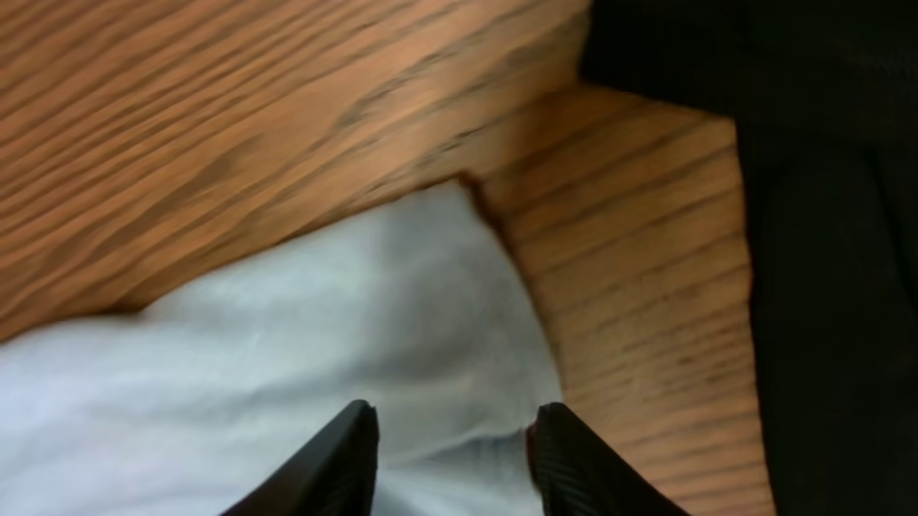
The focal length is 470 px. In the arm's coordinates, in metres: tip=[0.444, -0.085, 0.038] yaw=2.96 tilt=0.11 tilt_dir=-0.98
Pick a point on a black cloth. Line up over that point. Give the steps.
Black cloth: pixel (798, 65)
Going straight down, the gripper lands at: (466, 329)
Gap right in the picture: about 0.071 m
Gap up in the picture: about 0.070 m
Picture right, in the arm's axes = (cos(yaw), sin(yaw)) = (cos(2.96), sin(2.96)) = (-0.984, 0.181)
Picture up, in the arm's axes = (-sin(yaw), cos(yaw)) = (-0.181, -0.984)
Move = gap right * picture right + gap up * picture up = 0.071 * (-0.984, 0.181) + 0.070 * (-0.181, -0.984) = (-0.083, -0.056) m
Target = tip + move = (0.444, -0.085) + (-0.083, -0.056) = (0.361, -0.141) m
Length of the move = sqrt((-0.083)^2 + (-0.056)^2) = 0.100 m
Lined up to begin with (within 0.02 m)? 0.100 >= 0.02, so no
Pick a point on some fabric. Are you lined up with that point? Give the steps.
Fabric: pixel (164, 402)
Going straight down, the gripper lands at: (466, 329)
Gap right in the picture: about -0.100 m
Gap up in the picture: about -0.033 m
Picture right, in the arm's axes = (cos(yaw), sin(yaw)) = (cos(2.96), sin(2.96)) = (-0.984, 0.181)
Picture up, in the arm's axes = (-sin(yaw), cos(yaw)) = (-0.181, -0.984)
Move = gap right * picture right + gap up * picture up = -0.100 * (-0.984, 0.181) + (-0.033) * (-0.181, -0.984) = (0.104, 0.014) m
Target = tip + move = (0.444, -0.085) + (0.104, 0.014) = (0.548, -0.071) m
Length of the move = sqrt(0.104^2 + 0.014^2) = 0.105 m
Lined up (within 0.02 m)? 0.105 >= 0.02, so no
